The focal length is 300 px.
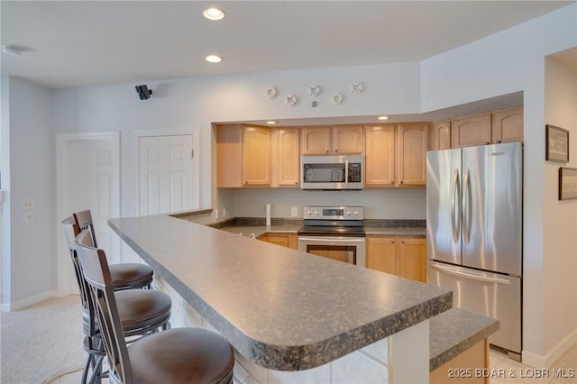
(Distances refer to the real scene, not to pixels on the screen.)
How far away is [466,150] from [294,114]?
1824mm

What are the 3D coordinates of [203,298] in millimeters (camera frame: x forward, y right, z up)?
(724, -204, -256)

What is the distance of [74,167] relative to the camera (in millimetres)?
4055

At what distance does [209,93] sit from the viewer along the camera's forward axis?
3701 millimetres

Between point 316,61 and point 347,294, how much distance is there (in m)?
3.02

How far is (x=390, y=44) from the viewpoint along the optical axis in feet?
9.34

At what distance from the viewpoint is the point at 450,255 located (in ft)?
9.64

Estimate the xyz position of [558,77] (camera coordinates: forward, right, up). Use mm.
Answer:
(2510, 2241, 954)

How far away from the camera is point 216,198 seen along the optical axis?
3873mm

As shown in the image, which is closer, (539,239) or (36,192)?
(539,239)

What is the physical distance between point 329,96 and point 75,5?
240 cm

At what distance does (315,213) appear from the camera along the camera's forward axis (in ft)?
13.8

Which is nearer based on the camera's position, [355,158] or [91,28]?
[91,28]

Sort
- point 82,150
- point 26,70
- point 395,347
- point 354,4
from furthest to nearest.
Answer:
point 82,150, point 26,70, point 354,4, point 395,347

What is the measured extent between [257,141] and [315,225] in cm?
139

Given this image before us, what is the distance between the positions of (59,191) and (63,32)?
2288 mm

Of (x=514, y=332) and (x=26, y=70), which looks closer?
(x=514, y=332)

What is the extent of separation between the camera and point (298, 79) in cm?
352

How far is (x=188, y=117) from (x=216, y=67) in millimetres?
742

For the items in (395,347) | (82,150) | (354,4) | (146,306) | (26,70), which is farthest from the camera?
(82,150)

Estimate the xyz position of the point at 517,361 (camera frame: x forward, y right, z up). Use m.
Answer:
(2.49, 1.88, -1.40)

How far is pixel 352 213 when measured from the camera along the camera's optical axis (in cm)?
414

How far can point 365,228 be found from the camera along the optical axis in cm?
397
